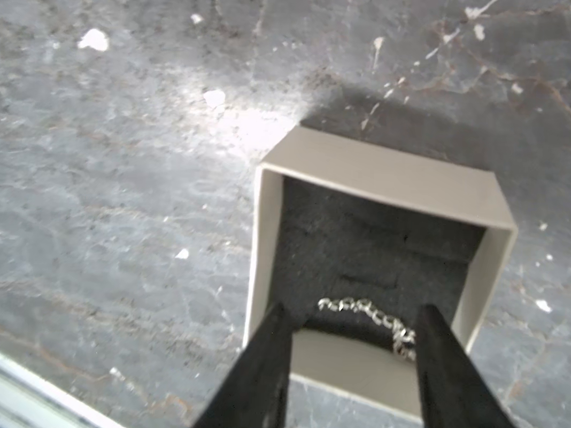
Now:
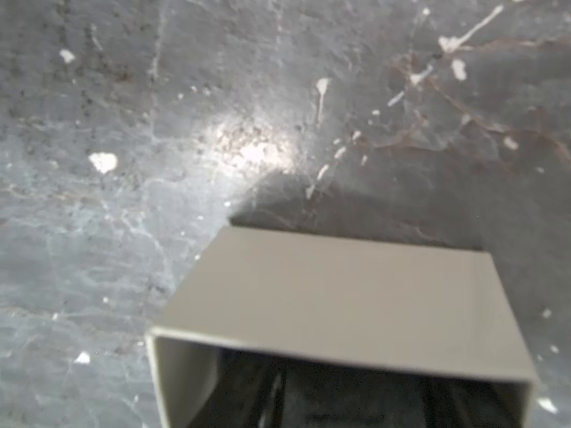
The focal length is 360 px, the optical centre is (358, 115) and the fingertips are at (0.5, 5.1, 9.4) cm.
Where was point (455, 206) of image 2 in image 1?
[473, 137]
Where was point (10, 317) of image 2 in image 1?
[132, 219]
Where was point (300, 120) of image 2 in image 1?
[360, 68]
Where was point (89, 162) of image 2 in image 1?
[203, 98]
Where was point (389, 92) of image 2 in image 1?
[427, 48]
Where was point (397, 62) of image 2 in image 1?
[434, 26]
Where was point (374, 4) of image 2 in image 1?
out of view
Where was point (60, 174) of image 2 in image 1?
[182, 107]
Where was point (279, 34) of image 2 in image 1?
[349, 5]
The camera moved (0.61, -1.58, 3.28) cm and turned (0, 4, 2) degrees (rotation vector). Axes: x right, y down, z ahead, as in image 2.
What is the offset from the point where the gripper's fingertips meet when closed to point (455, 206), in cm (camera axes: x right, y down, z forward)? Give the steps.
Match in image 1: (473, 137)
Lens distortion: small
With the camera's turn undone = (473, 137) rotated by (0, -4, -2) degrees = (447, 133)
Disparity in y = 133 - 206 = -73 px
Pixels from centre = 133 - 115 = 18 px
Depth = (focal length * move down - pixels from centre * move ahead) / disparity = (360 * (-1.58) - 18 * 3.28) / (-73) = (-568.8 - 59.04) / (-73) = -627.84 / (-73) = 8.6 cm
Right of the camera ~ 2.3 cm
Down from the camera ~ 2.0 cm
From the fingertips = (right, down, depth) - fingertips = (2.3, 2.0, 8.6) - (0.5, 5.1, 9.4) = (1.8, -3.1, -0.8) cm
Between the fingers? no
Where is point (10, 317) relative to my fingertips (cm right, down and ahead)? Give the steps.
Match in image 1: (132, 219)
Lens distortion: small
With the camera's turn undone = (132, 219) rotated by (0, -4, -2) degrees = (99, 233)
Disparity in x = 99 - 10 = 89 px
Pixels from centre = 99 - 358 = -259 px
Depth = (focal length * move right - pixels from centre * move ahead) / disparity = (360 * 0.61 - (-259) * 3.28) / 89 = (219.6 - (-849.52)) / 89 = 1069.12 / 89 = 12.0 cm
Right of the camera ~ -11.6 cm
Down from the camera ~ 6.3 cm
From the fingertips = (right, down, depth) - fingertips = (-11.6, 6.3, 12.0) - (0.5, 5.1, 9.4) = (-12.1, 1.2, 2.6) cm
Between the fingers? no
